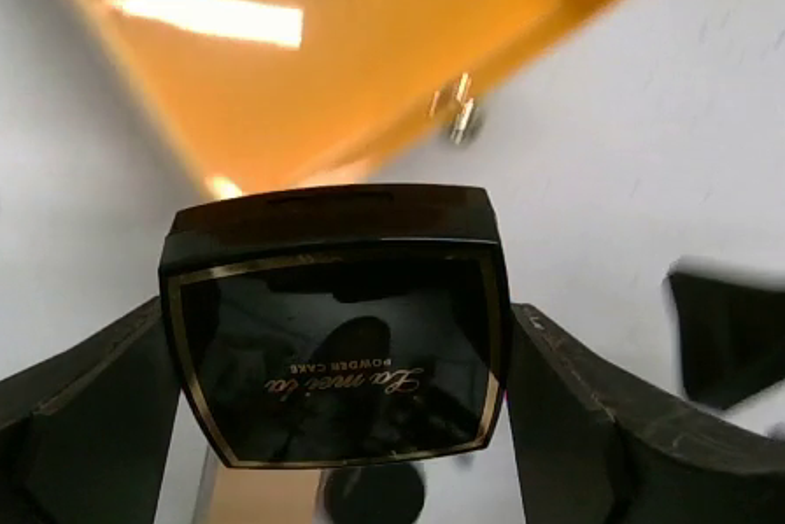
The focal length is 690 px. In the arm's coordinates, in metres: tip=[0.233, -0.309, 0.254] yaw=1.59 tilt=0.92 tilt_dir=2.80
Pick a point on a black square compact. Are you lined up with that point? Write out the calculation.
Black square compact: at (337, 312)
Spot straight below the gripper: (344, 317)
Offset right in the image ≈ -0.009 m
Offset up in the image ≈ 0.004 m
Image right, in the arm's axes = (cos(yaw), sin(yaw)) = (cos(1.59), sin(1.59)) = (-0.019, 1.000)
Image up, in the arm's axes = (-sin(yaw), cos(yaw)) = (-1.000, -0.019)
Move = offset right × image right + offset up × image up = -0.009 × (-0.019, 1.000) + 0.004 × (-1.000, -0.019) = (-0.004, -0.009) m
New position = tip + move = (0.233, -0.309) + (-0.004, -0.009) = (0.229, -0.318) m
Distance to move = √((-0.004)² + (-0.009)²) = 0.010 m
Lined up (within 0.02 m)? 0.010 < 0.02, so yes
